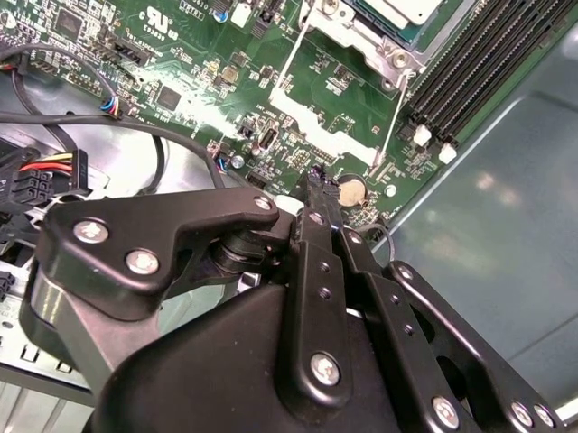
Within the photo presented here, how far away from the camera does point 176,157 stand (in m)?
0.235

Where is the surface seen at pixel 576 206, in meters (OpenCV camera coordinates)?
(0.117, -0.003, 0.144)

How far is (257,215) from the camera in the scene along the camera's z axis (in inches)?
4.28

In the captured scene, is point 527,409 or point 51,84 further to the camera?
point 51,84

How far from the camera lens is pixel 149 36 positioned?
18.5 centimetres

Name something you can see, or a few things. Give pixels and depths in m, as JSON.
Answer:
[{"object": "cpu cover", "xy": [373, 43], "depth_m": 0.183}, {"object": "coin battery", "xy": [350, 189], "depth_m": 0.229}]

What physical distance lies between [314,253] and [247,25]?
0.139 meters

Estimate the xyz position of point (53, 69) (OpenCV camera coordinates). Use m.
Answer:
(-0.127, -0.079, 0.192)

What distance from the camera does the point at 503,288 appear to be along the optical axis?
0.155 meters

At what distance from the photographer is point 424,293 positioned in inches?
4.47

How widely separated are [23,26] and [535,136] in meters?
0.265

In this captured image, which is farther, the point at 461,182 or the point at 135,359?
the point at 461,182

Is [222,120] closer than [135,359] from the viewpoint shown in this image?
No

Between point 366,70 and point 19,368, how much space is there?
10.02 inches

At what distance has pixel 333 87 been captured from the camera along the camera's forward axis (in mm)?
201

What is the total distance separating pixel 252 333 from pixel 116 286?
0.090 feet

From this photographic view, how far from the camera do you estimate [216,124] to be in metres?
0.210

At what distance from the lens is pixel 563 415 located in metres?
0.111
